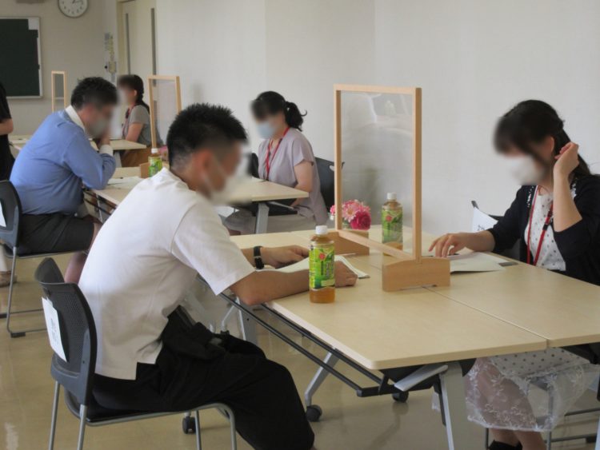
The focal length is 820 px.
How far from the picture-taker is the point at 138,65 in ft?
30.2

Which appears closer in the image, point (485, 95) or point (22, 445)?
point (22, 445)

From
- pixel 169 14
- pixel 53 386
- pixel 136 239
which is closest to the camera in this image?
pixel 136 239

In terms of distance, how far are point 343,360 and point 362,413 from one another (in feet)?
3.55

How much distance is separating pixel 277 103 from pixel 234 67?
2.05m

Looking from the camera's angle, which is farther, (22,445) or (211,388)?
(22,445)

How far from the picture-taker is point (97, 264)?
82.0 inches

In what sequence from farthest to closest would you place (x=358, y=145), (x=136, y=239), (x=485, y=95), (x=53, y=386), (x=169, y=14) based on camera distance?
(x=169, y=14) > (x=485, y=95) > (x=53, y=386) > (x=358, y=145) > (x=136, y=239)

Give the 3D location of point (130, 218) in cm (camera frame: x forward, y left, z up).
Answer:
(205, 43, 2)

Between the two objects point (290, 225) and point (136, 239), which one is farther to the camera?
point (290, 225)

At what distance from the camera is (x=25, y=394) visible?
3348mm

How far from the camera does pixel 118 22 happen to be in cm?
968

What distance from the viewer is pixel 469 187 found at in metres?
4.27

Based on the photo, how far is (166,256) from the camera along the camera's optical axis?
204 cm

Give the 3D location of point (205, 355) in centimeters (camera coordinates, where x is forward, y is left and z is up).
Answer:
(212, 25, -34)

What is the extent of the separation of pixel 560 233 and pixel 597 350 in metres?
0.34

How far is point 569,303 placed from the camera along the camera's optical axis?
6.81ft

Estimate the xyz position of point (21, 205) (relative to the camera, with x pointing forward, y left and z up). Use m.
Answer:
(3.90, 1.33, 0.10)

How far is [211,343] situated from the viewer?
7.22 feet

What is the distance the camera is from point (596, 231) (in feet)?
7.75

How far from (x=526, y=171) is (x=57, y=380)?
143 cm

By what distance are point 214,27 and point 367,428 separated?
4.46 m

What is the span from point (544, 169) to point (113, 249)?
4.06ft
